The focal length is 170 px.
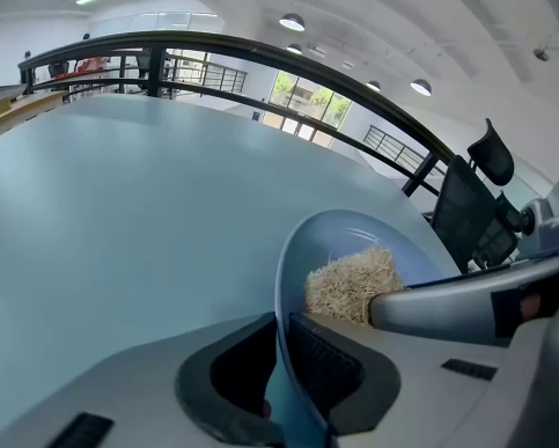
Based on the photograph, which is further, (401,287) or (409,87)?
(409,87)

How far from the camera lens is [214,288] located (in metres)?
0.118

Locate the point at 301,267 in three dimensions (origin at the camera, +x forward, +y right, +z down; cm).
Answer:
(14.9, 1.9, 3.9)

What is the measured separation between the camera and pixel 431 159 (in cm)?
69.6

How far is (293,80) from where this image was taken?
4.899m

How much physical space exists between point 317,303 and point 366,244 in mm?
131

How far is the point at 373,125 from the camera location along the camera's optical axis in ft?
18.424

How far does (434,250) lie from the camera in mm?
305

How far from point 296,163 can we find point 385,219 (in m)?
0.211

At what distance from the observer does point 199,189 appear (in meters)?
0.188

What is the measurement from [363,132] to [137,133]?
733.0 cm

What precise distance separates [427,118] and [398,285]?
242.78 inches

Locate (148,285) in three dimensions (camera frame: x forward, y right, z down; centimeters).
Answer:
(9.9, -9.0, 4.2)

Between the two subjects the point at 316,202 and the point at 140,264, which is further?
the point at 316,202

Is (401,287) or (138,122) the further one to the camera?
(138,122)

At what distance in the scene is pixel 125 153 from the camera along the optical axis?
0.615ft

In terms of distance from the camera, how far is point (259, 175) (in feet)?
0.844

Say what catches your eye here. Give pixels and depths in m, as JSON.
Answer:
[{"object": "sponge", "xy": [351, 280], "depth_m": 0.112}]
